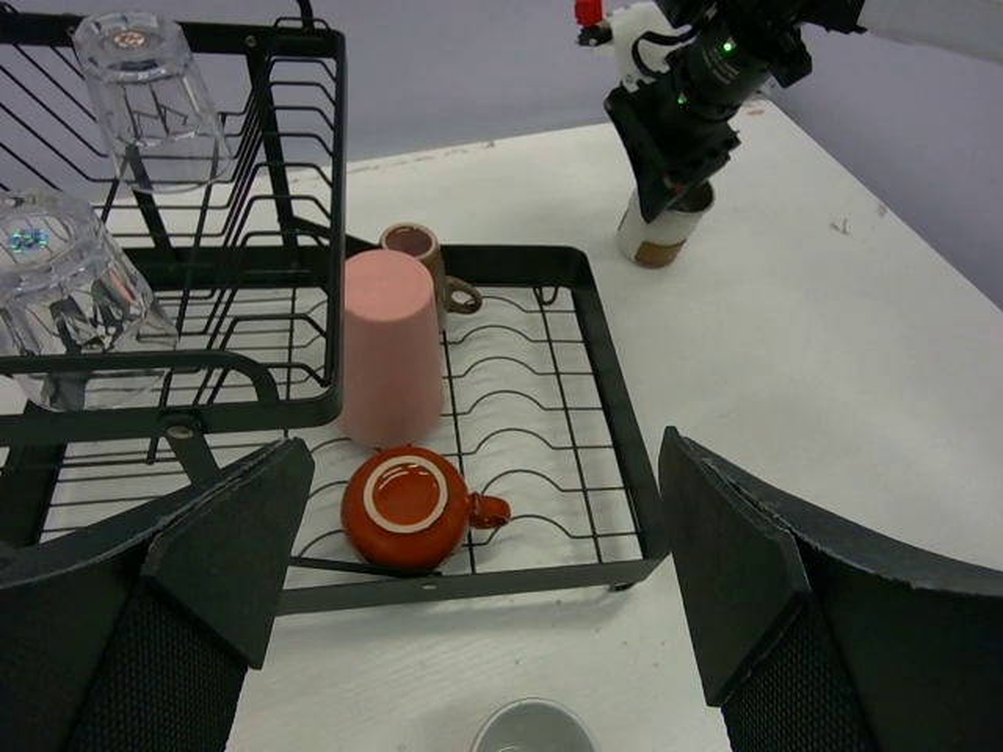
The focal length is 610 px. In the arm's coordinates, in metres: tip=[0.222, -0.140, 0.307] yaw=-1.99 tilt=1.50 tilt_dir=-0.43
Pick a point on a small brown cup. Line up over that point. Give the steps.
Small brown cup: at (412, 238)
Where the gripper would land: (438, 709)
Error right in the picture ≈ -0.042 m
Error up in the picture ≈ 0.296 m
Picture right, in the arm's axes = (cos(yaw), sin(yaw)) = (cos(-1.99), sin(-1.99)) = (-0.407, -0.913)
Picture up, in the arm's axes = (-sin(yaw), cos(yaw)) = (0.913, -0.407)
Move = error right · picture right + error up · picture up = -0.042 · (-0.407, -0.913) + 0.296 · (0.913, -0.407) = (0.287, -0.082) m
New position = tip + move = (0.222, -0.140) + (0.287, -0.082) = (0.509, -0.222) m
Length of the move = √(0.287² + (-0.082)²) = 0.298 m
Lined up already (within 0.02 m)? 0.298 ≥ 0.02, so no
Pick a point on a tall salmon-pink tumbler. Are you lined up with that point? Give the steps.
Tall salmon-pink tumbler: at (392, 376)
Where the gripper would land: (438, 709)
Error right in the picture ≈ -0.044 m
Error up in the picture ≈ 0.171 m
Picture right, in the arm's axes = (cos(yaw), sin(yaw)) = (cos(-1.99), sin(-1.99)) = (-0.407, -0.913)
Picture up, in the arm's axes = (-sin(yaw), cos(yaw)) = (0.913, -0.407)
Move = error right · picture right + error up · picture up = -0.044 · (-0.407, -0.913) + 0.171 · (0.913, -0.407) = (0.174, -0.029) m
New position = tip + move = (0.222, -0.140) + (0.174, -0.029) = (0.396, -0.169) m
Length of the move = √(0.174² + (-0.029)²) = 0.176 m
Lined up (within 0.02 m)? 0.176 ≥ 0.02, so no
